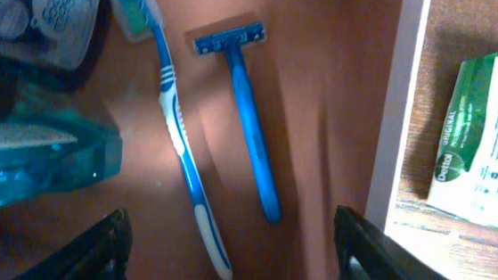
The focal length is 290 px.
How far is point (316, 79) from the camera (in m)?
0.176
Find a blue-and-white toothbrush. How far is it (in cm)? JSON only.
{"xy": [176, 134], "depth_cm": 17.4}
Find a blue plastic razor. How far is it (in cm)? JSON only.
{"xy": [248, 134], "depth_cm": 17.4}
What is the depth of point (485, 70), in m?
0.149
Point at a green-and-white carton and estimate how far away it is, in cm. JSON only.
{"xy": [477, 151], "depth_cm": 14.9}
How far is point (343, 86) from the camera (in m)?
0.175
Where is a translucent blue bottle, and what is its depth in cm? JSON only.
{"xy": [24, 169], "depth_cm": 10.2}
